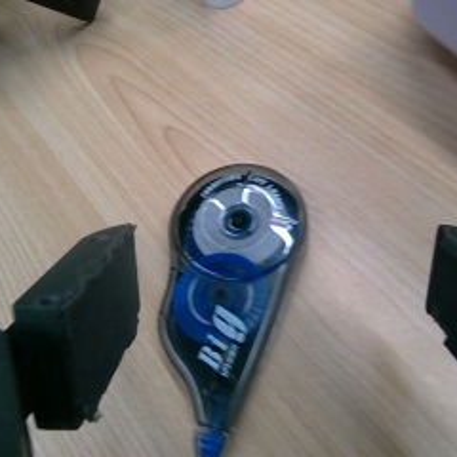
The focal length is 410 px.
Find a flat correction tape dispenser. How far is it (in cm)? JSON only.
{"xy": [233, 286], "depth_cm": 13.4}
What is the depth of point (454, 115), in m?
0.17
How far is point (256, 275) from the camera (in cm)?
13.6
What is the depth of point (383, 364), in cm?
12.8
